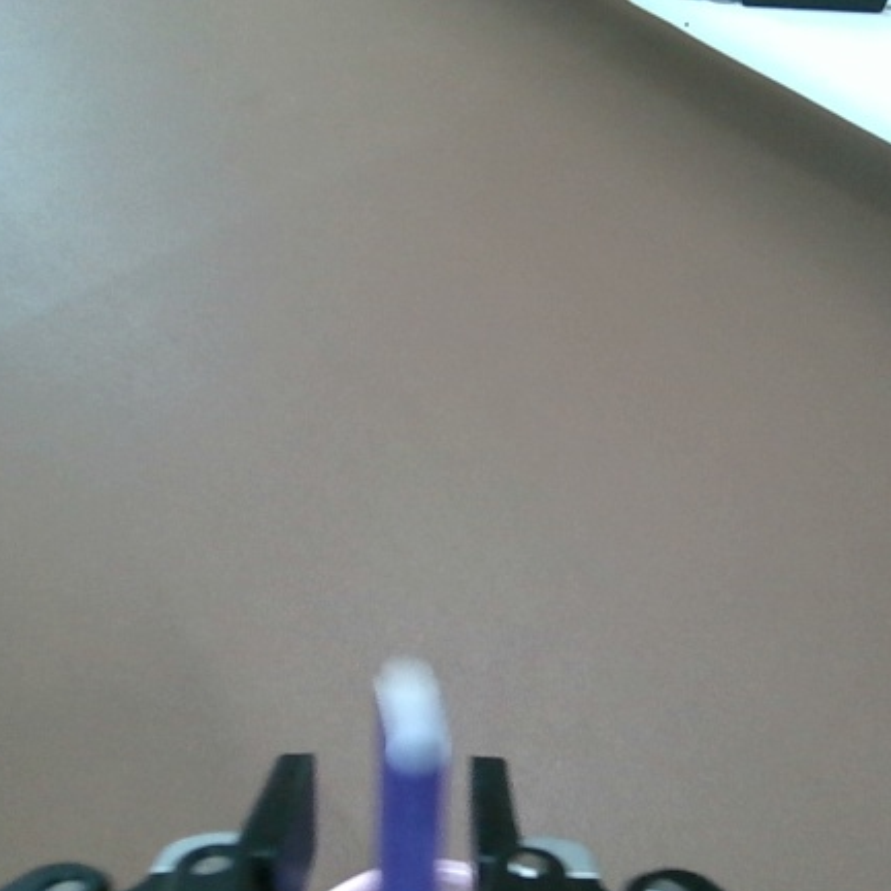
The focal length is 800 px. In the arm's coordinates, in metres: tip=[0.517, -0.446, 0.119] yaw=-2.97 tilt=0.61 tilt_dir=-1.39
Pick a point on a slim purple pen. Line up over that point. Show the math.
Slim purple pen: at (409, 850)
Going straight down, the gripper lands at: (389, 804)
Error right in the picture ≈ 0.005 m
Error up in the picture ≈ -0.011 m
Picture right, in the arm's axes = (cos(yaw), sin(yaw)) = (cos(-2.97), sin(-2.97)) = (-0.985, -0.171)
Picture up, in the arm's axes = (-sin(yaw), cos(yaw)) = (0.171, -0.985)
Move = error right × picture right + error up × picture up = 0.005 × (-0.985, -0.171) + (-0.011) × (0.171, -0.985) = (-0.007, 0.010) m
New position = tip + move = (0.517, -0.446) + (-0.007, 0.010) = (0.510, -0.436) m
Length of the move = √((-0.007)² + 0.010²) = 0.012 m
Lined up already (within 0.02 m)? 0.012 < 0.02, so yes
